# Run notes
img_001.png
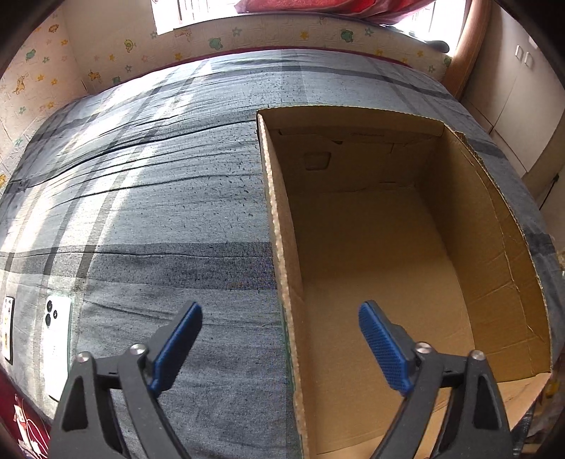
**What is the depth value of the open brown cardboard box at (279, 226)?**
10.5 centimetres

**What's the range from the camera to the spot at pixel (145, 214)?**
25.7 centimetres

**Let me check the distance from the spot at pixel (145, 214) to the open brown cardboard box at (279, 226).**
24.0 centimetres

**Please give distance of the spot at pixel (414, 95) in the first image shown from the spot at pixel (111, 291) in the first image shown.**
82.8 centimetres

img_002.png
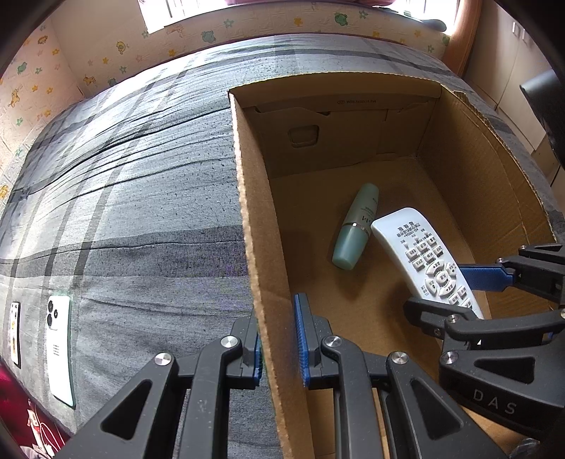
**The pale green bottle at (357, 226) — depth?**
17.1 centimetres

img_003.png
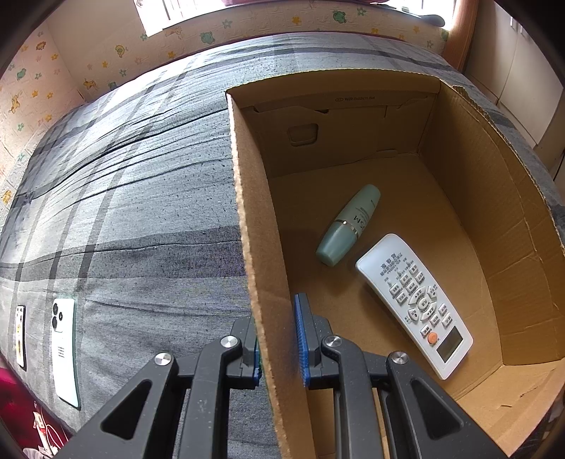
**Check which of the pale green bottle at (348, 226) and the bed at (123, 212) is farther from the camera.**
The bed

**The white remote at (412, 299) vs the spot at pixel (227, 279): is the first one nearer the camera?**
Yes

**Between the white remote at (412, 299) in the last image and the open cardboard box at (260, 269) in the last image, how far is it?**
12.7 centimetres

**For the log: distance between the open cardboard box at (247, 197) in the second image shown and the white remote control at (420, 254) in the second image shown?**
11.7 centimetres

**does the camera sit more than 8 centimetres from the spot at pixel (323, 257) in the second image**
Yes

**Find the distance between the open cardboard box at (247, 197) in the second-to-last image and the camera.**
9.1 centimetres

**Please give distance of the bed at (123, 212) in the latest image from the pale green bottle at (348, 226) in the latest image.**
29.3 centimetres

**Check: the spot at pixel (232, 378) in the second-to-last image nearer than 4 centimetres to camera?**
No

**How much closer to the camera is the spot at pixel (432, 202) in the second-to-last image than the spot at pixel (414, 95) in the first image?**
24.3 centimetres

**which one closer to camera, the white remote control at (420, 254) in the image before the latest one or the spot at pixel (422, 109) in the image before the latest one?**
The white remote control at (420, 254) in the image before the latest one

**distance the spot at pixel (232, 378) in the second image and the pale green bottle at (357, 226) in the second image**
14.7 centimetres

